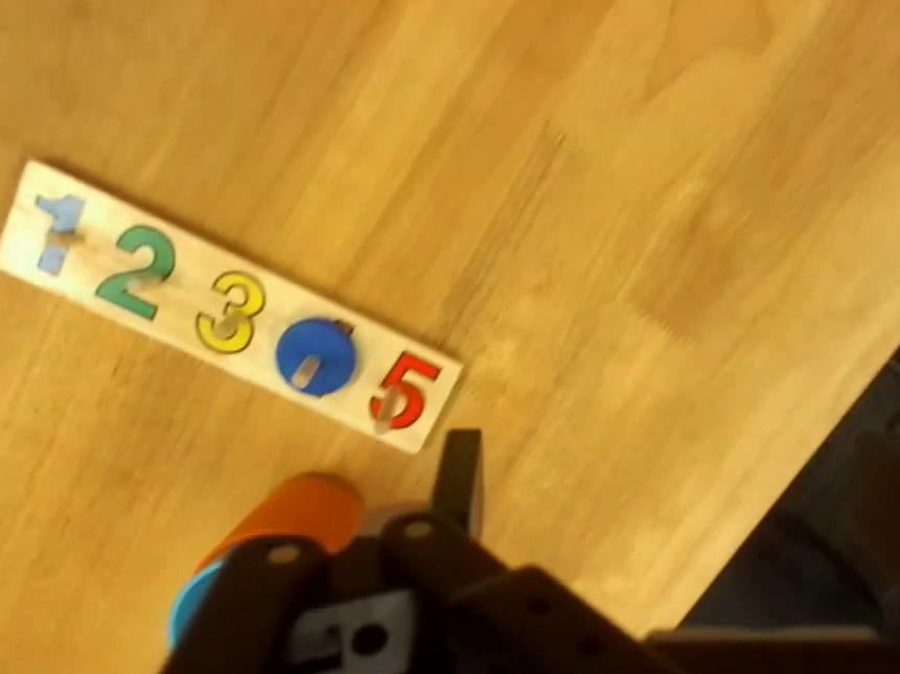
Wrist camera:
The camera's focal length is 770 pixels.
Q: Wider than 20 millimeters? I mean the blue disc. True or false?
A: true
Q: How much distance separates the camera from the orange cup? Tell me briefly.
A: Estimated at 356 millimeters.
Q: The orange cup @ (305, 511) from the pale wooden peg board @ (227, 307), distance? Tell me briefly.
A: Roughly 105 millimeters.
